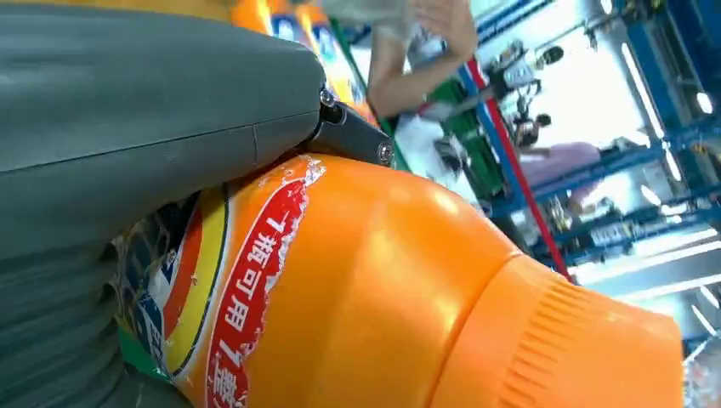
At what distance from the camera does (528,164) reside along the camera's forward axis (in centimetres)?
264.7
